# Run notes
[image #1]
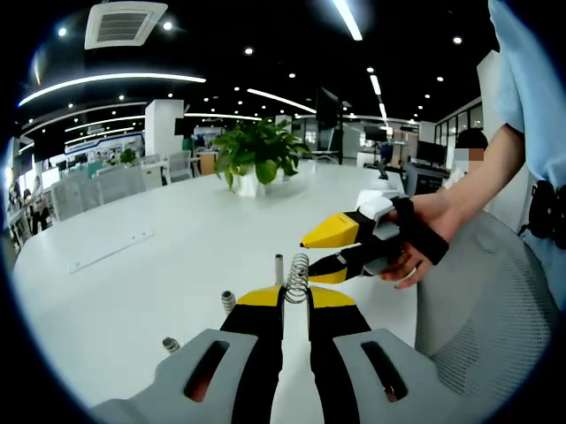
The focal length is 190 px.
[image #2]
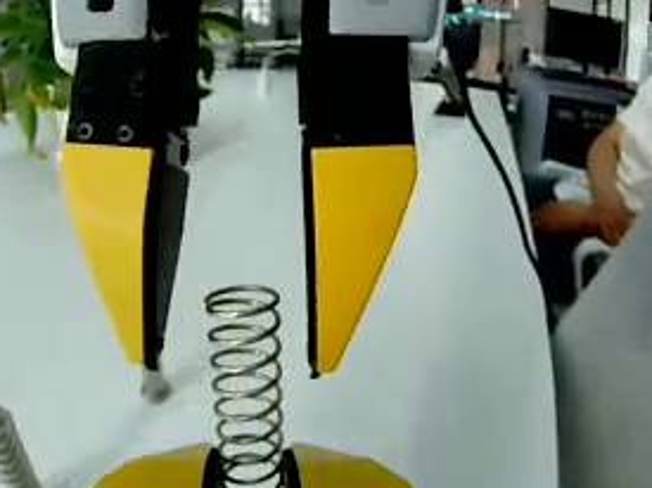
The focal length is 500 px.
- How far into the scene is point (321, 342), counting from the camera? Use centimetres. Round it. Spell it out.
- Ten centimetres.
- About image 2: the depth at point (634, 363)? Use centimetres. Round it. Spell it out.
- Twenty-three centimetres.
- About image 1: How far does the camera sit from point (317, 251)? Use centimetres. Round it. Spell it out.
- Thirty-six centimetres.
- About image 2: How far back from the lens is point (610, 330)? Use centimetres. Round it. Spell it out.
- Twenty-six centimetres.
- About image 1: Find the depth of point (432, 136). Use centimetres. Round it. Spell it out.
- Four hundred fifty-six centimetres.
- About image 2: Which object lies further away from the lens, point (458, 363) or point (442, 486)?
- Point (458, 363).
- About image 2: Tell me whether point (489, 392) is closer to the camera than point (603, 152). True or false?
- True.
